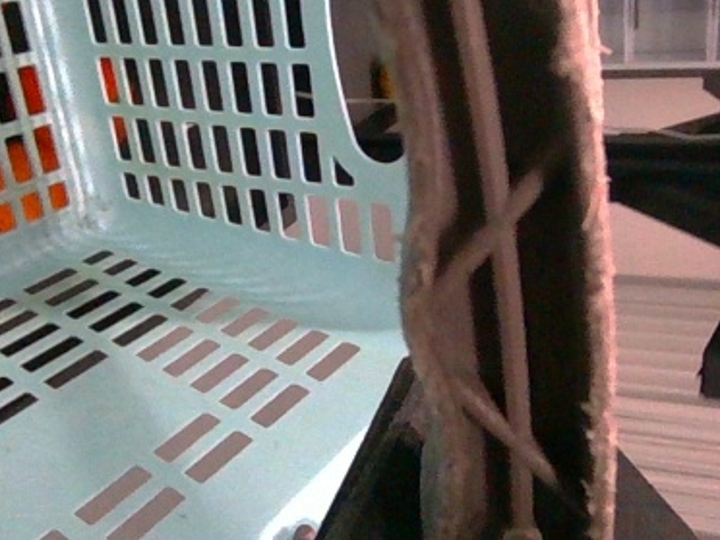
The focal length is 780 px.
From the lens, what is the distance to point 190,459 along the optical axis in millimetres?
256

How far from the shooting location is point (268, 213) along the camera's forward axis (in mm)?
325

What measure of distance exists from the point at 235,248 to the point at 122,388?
8.0cm

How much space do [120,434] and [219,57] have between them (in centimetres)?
14.7

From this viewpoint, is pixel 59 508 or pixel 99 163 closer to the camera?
pixel 59 508

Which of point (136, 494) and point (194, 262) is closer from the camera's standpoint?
point (136, 494)

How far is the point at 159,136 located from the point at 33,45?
0.066m

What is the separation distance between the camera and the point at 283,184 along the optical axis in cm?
31.3

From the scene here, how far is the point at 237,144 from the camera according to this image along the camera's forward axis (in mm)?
318

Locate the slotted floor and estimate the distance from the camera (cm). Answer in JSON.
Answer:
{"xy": [8, 419], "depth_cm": 27.6}

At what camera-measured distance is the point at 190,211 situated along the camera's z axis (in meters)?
0.348

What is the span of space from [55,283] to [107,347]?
57 mm

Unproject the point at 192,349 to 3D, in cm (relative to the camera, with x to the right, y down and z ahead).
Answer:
(-6.4, 3.0, 30.0)

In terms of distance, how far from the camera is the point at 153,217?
1.178 ft

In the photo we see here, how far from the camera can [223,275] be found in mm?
335

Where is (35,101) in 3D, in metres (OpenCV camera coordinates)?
(-0.143, -0.074, 0.341)

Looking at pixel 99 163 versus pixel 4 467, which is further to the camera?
pixel 99 163

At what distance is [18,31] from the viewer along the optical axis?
327mm
